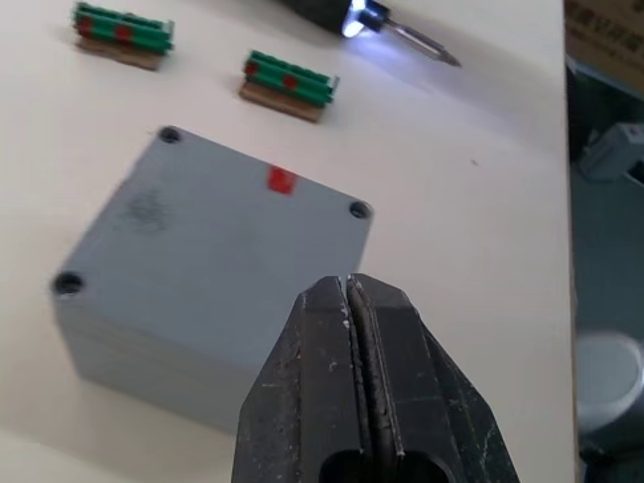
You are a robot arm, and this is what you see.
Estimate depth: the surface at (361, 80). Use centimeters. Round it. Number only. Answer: 30
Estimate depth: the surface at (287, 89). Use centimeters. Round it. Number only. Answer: 27
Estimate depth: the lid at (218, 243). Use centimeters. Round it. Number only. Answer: 15
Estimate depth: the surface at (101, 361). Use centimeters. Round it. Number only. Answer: 15
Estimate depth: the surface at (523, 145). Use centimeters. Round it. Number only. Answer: 31
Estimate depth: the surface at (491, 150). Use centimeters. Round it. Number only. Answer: 30
